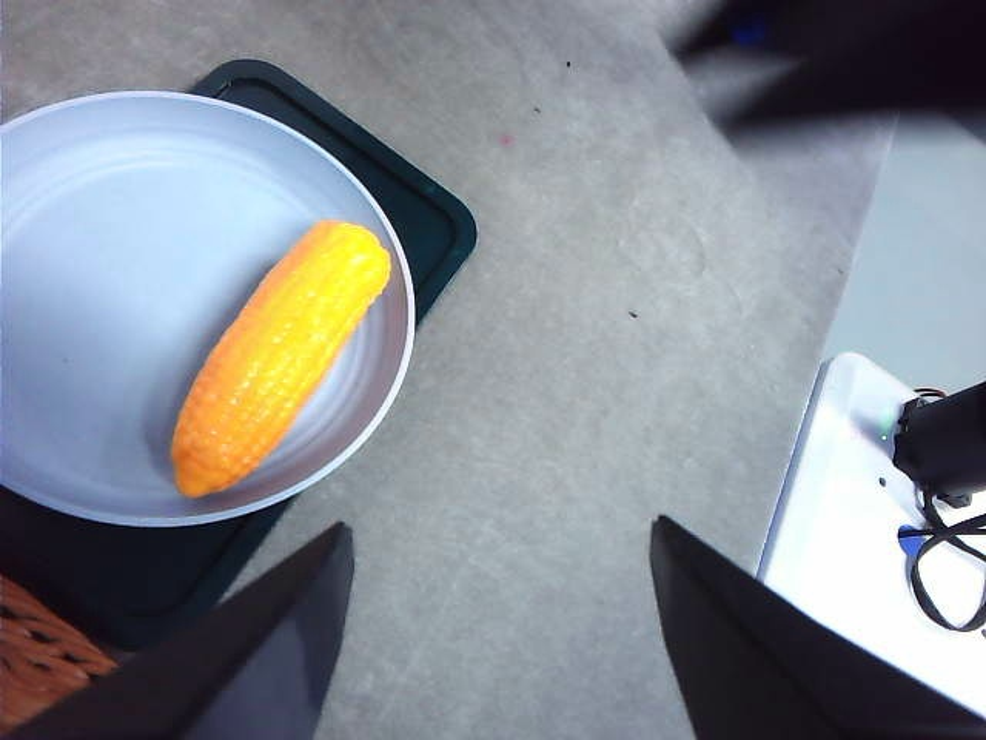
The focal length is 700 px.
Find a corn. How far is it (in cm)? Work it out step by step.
Pixel: (279, 353)
Edge pixels: (178, 489), (366, 229)
Apparent size = √((366 − 178)² + (489 − 229)²) = 321 px
True size ≈ 13.6 cm
Depth = focal length × true size ÷ apparent size = 700 × 13.6 ÷ 321 = 29.7 cm
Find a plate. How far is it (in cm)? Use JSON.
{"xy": [91, 201], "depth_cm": 32.5}
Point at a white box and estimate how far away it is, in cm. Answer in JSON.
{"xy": [863, 526], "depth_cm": 42.8}
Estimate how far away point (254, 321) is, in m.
0.292
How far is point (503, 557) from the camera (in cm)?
34.2
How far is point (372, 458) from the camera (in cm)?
33.7
